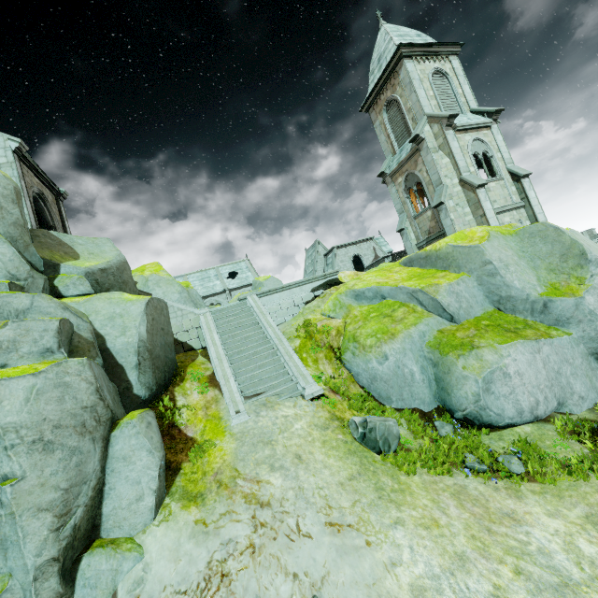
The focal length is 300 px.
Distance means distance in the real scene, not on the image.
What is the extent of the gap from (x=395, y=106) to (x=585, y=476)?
2396cm

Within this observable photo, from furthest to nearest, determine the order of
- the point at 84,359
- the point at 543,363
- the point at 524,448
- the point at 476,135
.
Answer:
1. the point at 476,135
2. the point at 543,363
3. the point at 524,448
4. the point at 84,359

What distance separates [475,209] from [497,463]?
1545cm

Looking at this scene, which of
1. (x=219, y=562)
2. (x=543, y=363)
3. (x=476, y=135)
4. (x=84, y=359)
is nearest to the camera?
(x=219, y=562)

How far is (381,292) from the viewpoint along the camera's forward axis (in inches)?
552

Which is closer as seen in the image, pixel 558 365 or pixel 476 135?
pixel 558 365

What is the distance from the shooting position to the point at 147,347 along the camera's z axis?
369 inches

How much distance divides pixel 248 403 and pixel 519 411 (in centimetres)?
886

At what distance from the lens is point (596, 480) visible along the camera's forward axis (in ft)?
24.8

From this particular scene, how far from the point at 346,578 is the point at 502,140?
2564 centimetres

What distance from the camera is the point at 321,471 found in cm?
772

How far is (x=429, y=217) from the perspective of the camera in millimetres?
21391

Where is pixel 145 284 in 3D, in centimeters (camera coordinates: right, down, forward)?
(-1140, -107, 2217)

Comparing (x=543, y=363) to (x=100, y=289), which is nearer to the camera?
(x=543, y=363)

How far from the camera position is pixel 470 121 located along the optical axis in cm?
1994

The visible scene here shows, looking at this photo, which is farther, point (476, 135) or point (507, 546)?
point (476, 135)

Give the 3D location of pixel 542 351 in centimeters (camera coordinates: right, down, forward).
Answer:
(836, 181, 1027)

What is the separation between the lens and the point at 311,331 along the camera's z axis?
13422 mm

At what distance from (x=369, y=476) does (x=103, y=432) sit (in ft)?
21.1

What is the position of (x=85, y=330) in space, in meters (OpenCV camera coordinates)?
(-5.80, 0.85, 8.12)

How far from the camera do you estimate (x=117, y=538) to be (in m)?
6.38

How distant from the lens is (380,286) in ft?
46.1

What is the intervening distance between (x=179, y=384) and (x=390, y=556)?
815 cm
